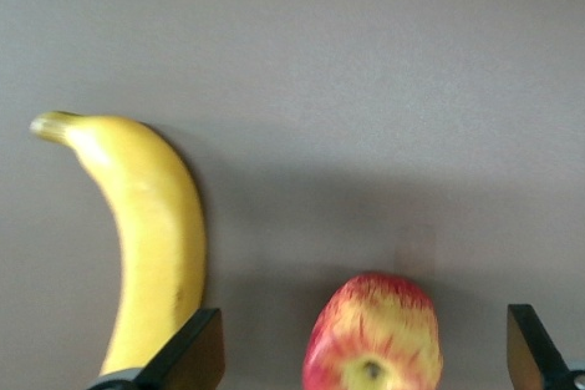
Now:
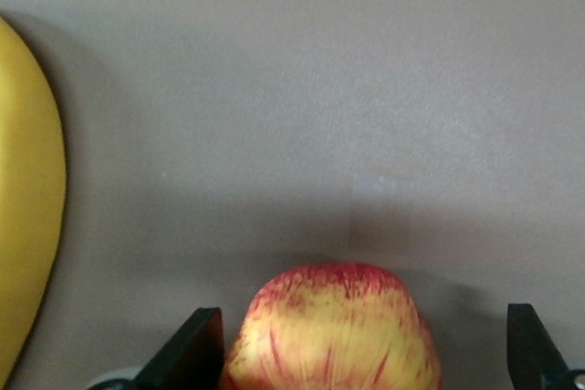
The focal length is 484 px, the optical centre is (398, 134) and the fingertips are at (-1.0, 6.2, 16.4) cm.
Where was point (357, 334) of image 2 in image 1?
[408, 331]
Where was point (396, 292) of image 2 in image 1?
[429, 311]
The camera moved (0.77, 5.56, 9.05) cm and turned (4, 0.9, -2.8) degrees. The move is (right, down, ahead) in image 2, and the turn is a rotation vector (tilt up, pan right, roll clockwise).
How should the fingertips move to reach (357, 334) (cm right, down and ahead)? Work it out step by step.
Match in image 1: (408, 331)
Lens distortion: small
With the camera's turn undone = (408, 331) rotated by (-4, -0.9, 2.8) degrees = (390, 372)
Shift in y = 372 - 334 = 38 px
Pixels from centre = 372 - 134 = 238 px
Depth = (focal length * move down - pixels from centre * move ahead) / shift = (484 * 5.56 - 238 * 9.05) / 38 = (2691.04 - 2153.9) / 38 = 537.14 / 38 = 14.1 cm
Right of the camera = (x - centre x) * depth / focal length = (357 - 398) * 14.1 / 484 = -1.2 cm
Down from the camera = (y - centre y) * depth / focal length = (334 - 134) * 14.1 / 484 = 5.8 cm
From the fingertips = (right, down, depth) - fingertips = (-1.2, 5.8, 14.1) - (-1.0, 6.2, 16.4) = (-0.2, -0.4, -2.3) cm
Is that point where the fingertips would close? yes
